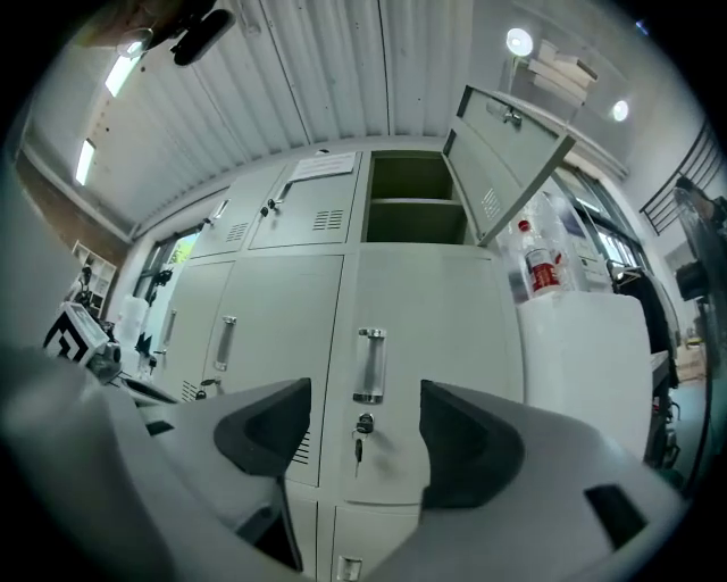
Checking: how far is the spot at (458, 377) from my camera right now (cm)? approximately 22.5 cm
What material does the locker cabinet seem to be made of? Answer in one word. Metal
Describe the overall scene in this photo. A wide, fisheye view looks toward a bank of pale metal lockers beneath a corrugated ceiling, with gripper jaws reaching in from the bottom. One upper compartment is open and shows a shelf inside, while a bottle stands on a white surface to the right. Lights, windows and assorted items fill the edges of the room.
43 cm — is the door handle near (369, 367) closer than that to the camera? yes
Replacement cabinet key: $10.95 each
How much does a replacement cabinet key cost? A replacement cabinet key costs $10.95.
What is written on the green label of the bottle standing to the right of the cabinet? The label on that bottle is red, not green.
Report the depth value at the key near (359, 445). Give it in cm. approximately 20.1 cm
